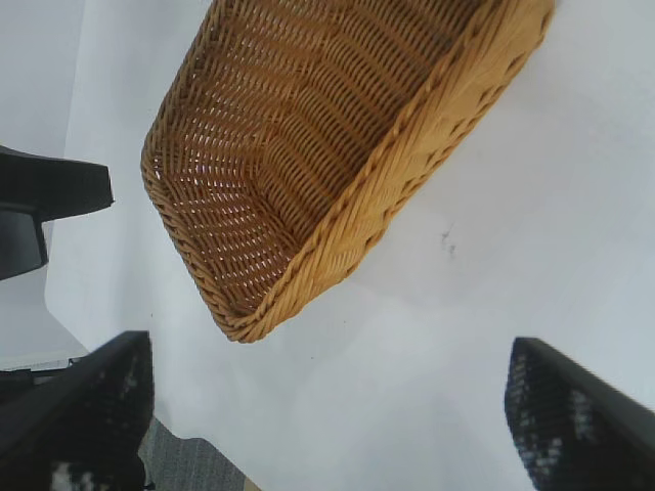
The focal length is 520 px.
State how much farther from the camera point (x=336, y=336) is than point (x=527, y=163). A rough figure will do. Write numbers in words.
=> eight centimetres
State how much farther from the camera point (x=474, y=272) is than point (x=600, y=179). A rough figure will do. Write numbers in words.
=> four centimetres
State how much farther from the camera point (x=210, y=356) is than point (x=249, y=284). A rough figure will do. Write numbers in words.
=> eleven centimetres
Judging from the image, how far is point (x=336, y=336) from point (x=527, y=163)? A rough figure will do. Write numbers in words.
=> seventeen centimetres
